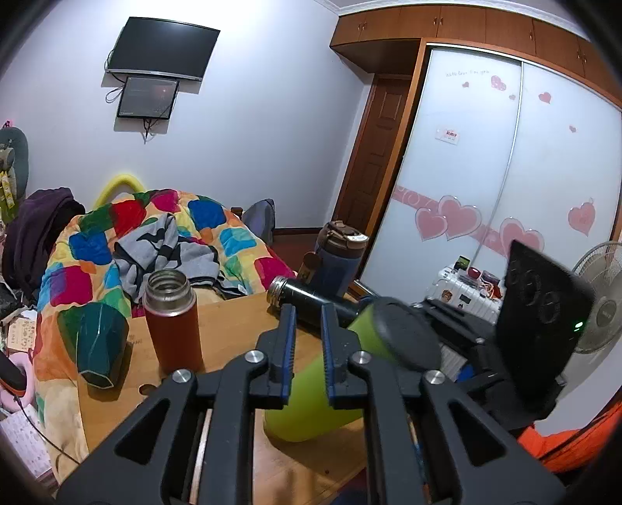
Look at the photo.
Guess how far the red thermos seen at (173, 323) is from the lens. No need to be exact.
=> about 20 cm
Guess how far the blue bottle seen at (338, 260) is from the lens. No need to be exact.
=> about 39 cm
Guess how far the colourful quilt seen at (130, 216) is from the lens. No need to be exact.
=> about 64 cm
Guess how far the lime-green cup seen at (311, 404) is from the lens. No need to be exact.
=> about 14 cm
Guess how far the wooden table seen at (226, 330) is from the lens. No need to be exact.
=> about 33 cm
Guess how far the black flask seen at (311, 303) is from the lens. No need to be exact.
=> about 37 cm
